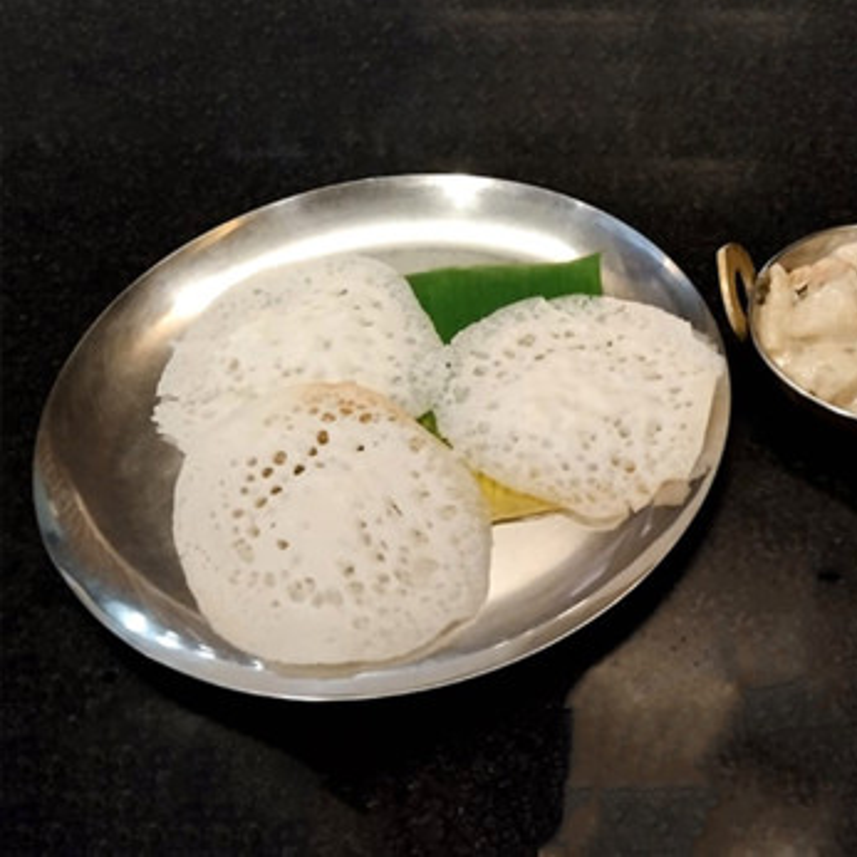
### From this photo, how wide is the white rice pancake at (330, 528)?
approximately 124 mm

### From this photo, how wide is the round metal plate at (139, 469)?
approximately 291 mm

